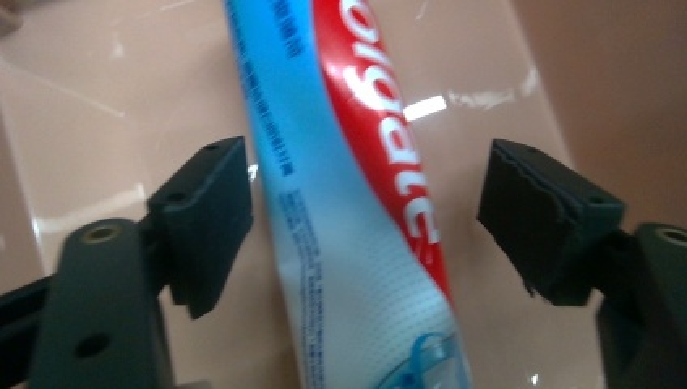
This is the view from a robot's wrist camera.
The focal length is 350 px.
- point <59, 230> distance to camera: 114mm
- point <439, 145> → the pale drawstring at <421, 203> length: Can't see any pale drawstring
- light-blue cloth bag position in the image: Light-blue cloth bag not found
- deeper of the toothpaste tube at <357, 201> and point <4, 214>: Point <4, 214>
